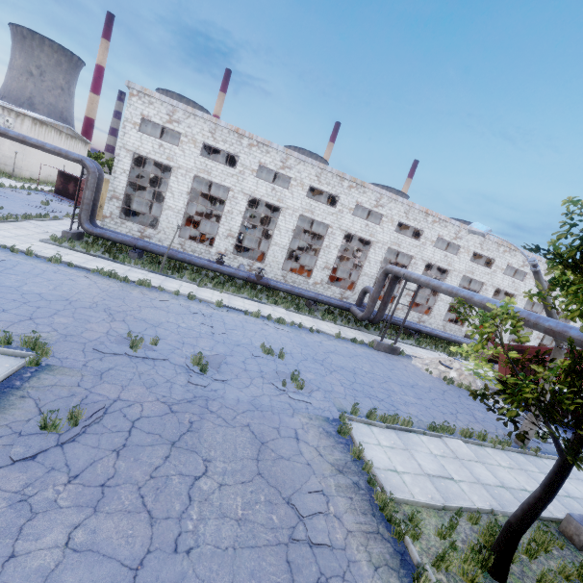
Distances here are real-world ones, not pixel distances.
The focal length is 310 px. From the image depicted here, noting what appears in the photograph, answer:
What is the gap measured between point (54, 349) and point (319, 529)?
27.1 feet

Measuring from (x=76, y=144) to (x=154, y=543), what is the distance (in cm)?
6290

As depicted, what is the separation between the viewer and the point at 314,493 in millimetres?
6796

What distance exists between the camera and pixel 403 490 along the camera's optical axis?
7.82 meters

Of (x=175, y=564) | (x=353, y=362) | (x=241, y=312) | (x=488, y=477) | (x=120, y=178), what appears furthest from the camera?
(x=120, y=178)

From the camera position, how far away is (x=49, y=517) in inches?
186

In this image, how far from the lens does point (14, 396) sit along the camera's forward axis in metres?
6.70

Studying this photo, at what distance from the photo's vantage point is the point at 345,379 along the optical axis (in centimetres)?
1343

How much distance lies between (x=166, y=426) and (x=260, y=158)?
22576 mm

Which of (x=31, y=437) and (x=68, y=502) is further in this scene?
(x=31, y=437)

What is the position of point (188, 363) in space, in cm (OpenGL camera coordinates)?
(-341, -238, -1024)

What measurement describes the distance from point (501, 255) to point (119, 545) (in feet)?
121

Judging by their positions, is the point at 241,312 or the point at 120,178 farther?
the point at 120,178

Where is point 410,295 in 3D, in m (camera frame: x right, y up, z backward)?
(11.91, -0.44, -30.53)

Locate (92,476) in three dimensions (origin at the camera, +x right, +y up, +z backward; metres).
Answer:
(-3.54, -3.31, -5.54)

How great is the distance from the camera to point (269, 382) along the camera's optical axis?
10955 mm

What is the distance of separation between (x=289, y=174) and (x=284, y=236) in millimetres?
5063

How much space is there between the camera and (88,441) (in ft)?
20.4

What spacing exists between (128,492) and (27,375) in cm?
420

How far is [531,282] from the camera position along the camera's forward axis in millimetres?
32745

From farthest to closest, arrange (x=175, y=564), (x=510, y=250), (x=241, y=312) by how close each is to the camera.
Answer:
(x=510, y=250), (x=241, y=312), (x=175, y=564)

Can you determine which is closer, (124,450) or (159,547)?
(159,547)

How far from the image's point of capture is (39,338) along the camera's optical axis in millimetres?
8494
